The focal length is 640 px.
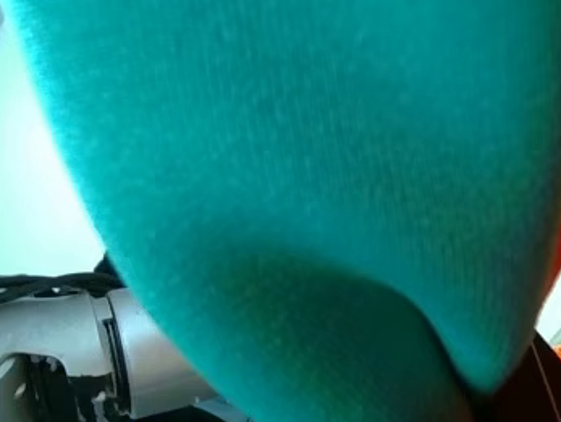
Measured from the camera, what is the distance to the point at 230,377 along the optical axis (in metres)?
0.059

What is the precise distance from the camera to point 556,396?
0.211 feet

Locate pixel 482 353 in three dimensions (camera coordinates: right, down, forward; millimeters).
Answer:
(19, 14, 59)

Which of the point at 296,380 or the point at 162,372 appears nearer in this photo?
the point at 296,380

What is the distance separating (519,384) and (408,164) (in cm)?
2.9

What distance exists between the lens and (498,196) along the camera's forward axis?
0.174 ft

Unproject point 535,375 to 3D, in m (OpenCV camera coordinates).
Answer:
(0.028, 0.018, 0.066)

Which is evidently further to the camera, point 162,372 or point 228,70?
point 162,372

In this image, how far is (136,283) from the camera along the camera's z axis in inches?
2.29

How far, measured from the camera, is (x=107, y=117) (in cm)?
5.6

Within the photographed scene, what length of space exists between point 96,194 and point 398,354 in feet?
0.099

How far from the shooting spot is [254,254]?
0.057 m

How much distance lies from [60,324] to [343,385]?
0.244m

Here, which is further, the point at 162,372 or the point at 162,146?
the point at 162,372

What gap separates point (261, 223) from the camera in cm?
5.6

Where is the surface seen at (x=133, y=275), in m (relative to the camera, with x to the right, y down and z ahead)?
(-0.013, 0.006, 0.058)

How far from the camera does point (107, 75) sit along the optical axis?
0.055 meters

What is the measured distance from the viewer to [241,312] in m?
0.057
